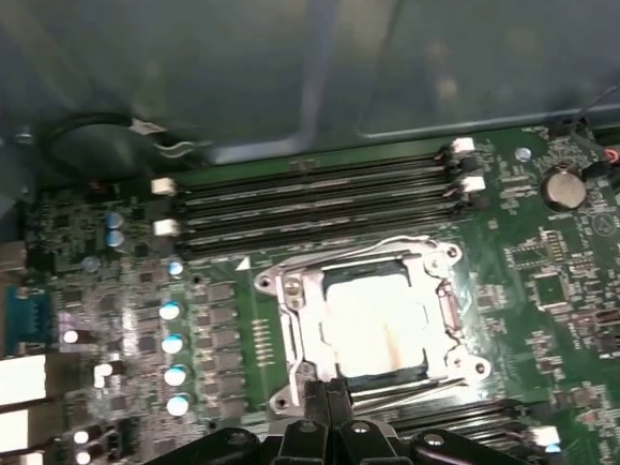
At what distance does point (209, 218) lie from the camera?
0.212m

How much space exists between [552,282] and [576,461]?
8.3 cm

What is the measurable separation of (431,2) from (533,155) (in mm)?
133

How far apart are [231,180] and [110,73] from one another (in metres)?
0.083

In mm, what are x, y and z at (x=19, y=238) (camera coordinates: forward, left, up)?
(201, 141, -3)

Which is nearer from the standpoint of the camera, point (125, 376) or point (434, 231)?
point (125, 376)

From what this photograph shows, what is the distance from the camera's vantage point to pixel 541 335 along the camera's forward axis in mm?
209

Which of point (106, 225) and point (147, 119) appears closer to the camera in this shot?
point (147, 119)

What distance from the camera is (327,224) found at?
0.705 ft

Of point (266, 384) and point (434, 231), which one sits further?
point (434, 231)

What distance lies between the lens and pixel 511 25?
152 millimetres

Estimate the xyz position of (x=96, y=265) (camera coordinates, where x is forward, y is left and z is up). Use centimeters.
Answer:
(20.3, 10.4, -1.6)

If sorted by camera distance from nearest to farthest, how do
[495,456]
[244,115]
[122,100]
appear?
[495,456], [122,100], [244,115]

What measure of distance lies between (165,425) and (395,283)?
0.124 m

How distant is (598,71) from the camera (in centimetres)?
19.6

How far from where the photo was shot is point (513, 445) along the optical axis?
19.1 centimetres

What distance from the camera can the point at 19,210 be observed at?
0.206 m

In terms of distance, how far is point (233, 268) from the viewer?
8.20 inches

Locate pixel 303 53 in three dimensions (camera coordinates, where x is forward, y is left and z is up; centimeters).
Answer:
(15.1, 0.2, 6.4)

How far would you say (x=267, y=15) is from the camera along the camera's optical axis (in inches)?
5.18

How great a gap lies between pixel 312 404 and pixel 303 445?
37mm

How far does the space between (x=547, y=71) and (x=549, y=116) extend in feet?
0.168

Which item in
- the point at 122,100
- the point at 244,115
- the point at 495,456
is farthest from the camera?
the point at 244,115
